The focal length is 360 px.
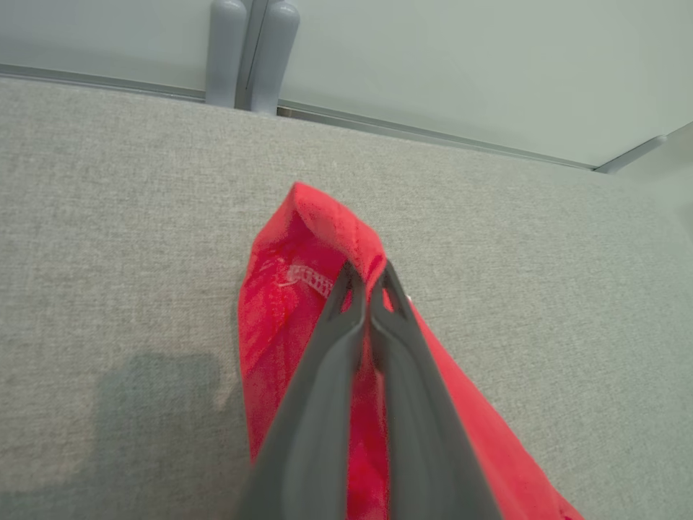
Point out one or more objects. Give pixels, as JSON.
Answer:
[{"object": "red garment", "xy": [283, 324]}]

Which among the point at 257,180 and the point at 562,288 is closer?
the point at 257,180

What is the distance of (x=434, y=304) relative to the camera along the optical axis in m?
0.201

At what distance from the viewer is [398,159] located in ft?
0.816

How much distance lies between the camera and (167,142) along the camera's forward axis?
0.180 meters

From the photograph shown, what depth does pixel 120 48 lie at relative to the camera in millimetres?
420

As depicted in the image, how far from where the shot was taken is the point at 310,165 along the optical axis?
21.1 cm

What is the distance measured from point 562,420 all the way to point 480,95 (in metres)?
0.572

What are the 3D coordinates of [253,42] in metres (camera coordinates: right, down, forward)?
(-0.121, -0.284, 0.449)

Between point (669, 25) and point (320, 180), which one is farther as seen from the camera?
point (669, 25)

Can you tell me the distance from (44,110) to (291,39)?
0.374m

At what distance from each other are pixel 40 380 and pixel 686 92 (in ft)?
3.450

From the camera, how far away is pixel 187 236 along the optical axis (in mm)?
161

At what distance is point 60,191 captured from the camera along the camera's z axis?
0.486 ft

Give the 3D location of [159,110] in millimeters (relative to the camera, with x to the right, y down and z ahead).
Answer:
(-100, -80, 188)

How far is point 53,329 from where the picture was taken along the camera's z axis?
5.04 inches

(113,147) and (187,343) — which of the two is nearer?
(187,343)

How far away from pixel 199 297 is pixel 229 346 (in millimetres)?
25
